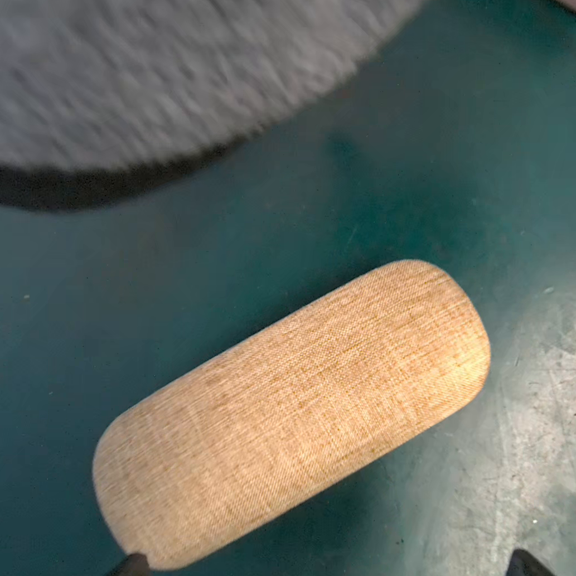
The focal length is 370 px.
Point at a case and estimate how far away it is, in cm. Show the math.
Pixel: (296, 412)
Edge pixels: (104, 519), (472, 305)
Size in pixels = sqrt((472 - 104)^2 + (519 - 305)^2) = 426 px
Physical size: about 15.0 cm
Distance = focal length * physical size / size in pixels = 370 * 15.0 / 426 = 13.0 cm
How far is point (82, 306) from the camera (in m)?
0.184
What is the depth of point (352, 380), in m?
0.134
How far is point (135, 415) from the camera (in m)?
0.140
